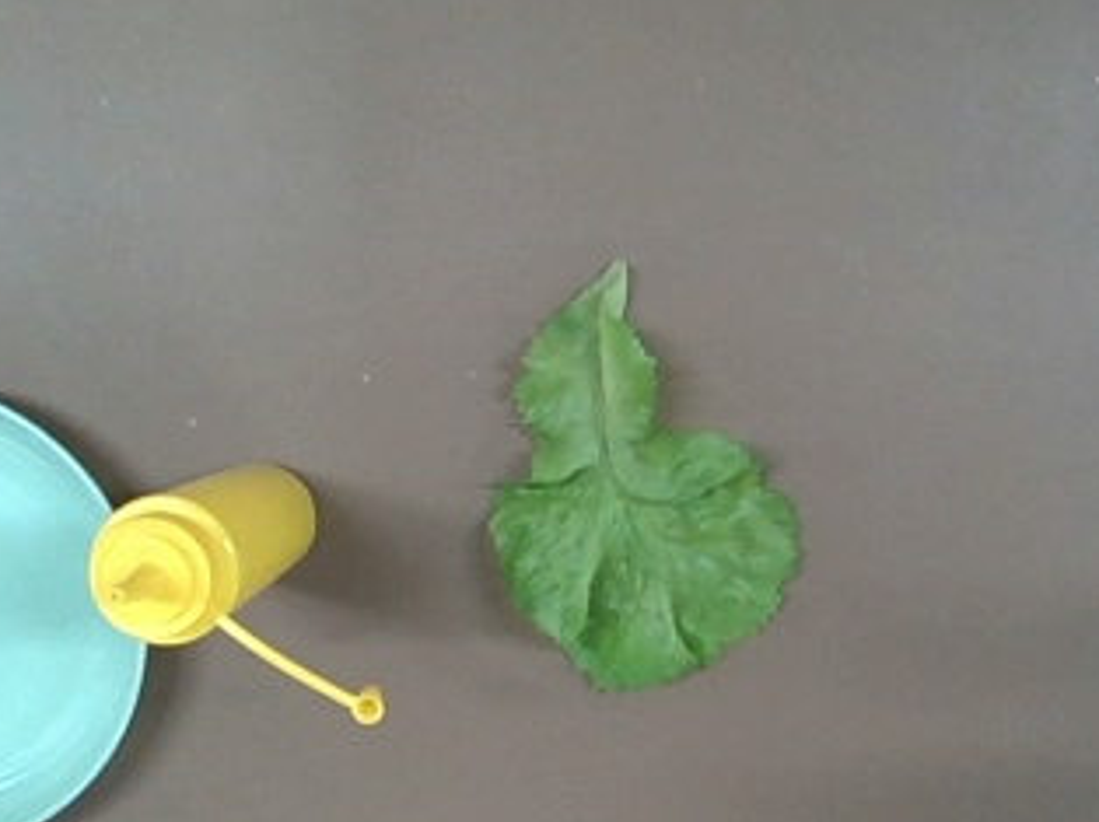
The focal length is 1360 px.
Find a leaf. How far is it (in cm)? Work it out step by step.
Location: (649, 550)
Edges: (523, 366), (723, 653)
Size in pixels = √((723 − 523)² + (653 − 366)²) = 350 px
Actual size ≈ 14.5 cm
Distance = focal length × actual size / size in pixels = 1360 × 14.5 / 350 = 56.3 cm
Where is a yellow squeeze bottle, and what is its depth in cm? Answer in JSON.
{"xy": [183, 557], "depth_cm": 41.1}
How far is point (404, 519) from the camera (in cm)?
56.3
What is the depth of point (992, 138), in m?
0.54
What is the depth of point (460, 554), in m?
0.56
